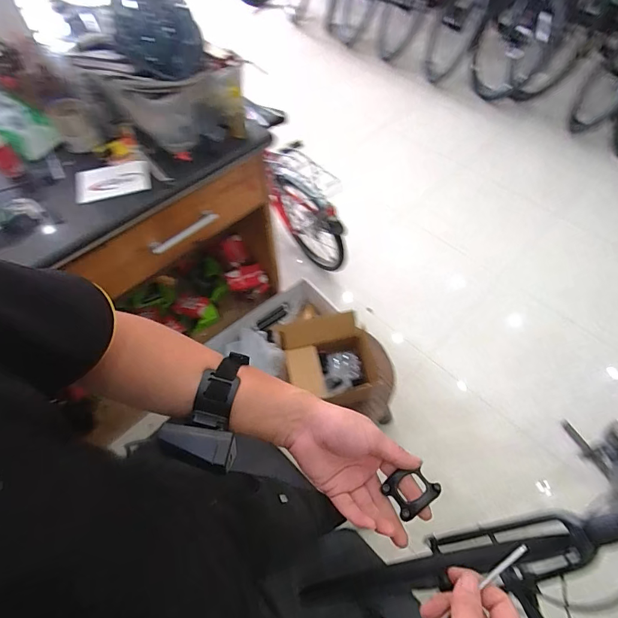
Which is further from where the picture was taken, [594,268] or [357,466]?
[594,268]

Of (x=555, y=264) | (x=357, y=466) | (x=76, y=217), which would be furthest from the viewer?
(x=555, y=264)

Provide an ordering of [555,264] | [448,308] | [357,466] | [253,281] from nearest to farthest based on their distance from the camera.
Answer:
[357,466]
[253,281]
[448,308]
[555,264]

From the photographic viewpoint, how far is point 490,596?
302 millimetres

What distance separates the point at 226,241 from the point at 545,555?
51.97 inches

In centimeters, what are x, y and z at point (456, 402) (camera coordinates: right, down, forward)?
(58.1, 37.0, 145.6)

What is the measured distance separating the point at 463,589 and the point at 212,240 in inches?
54.06

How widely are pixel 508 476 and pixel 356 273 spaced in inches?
42.68

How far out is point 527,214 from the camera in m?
2.12

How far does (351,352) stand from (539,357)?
3.207 feet

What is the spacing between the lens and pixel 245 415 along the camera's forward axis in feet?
1.18

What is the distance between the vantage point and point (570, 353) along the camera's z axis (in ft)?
5.18

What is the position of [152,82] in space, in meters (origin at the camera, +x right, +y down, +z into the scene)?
(-0.326, -0.471, 0.766)

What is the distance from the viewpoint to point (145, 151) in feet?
2.93

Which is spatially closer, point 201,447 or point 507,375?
point 201,447

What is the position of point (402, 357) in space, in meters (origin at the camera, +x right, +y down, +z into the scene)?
(0.408, 0.210, 1.605)

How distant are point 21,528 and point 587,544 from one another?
818 millimetres

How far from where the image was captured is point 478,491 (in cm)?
122.8

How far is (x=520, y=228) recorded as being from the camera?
79.85 inches

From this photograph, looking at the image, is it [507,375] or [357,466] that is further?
[507,375]

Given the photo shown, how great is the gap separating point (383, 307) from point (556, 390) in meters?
0.77

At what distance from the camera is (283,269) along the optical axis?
186.8 cm

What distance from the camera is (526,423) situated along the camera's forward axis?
4.666 ft
